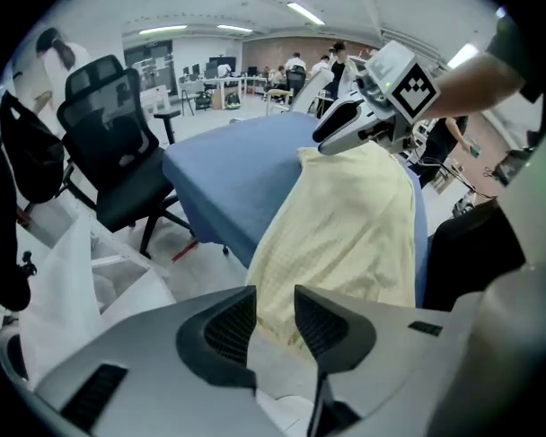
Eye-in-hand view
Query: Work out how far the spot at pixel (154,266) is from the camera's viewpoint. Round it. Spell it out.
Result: fifty-four centimetres
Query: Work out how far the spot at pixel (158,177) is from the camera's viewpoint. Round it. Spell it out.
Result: fifty-one centimetres
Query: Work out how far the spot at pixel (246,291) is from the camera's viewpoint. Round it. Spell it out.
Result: ten centimetres
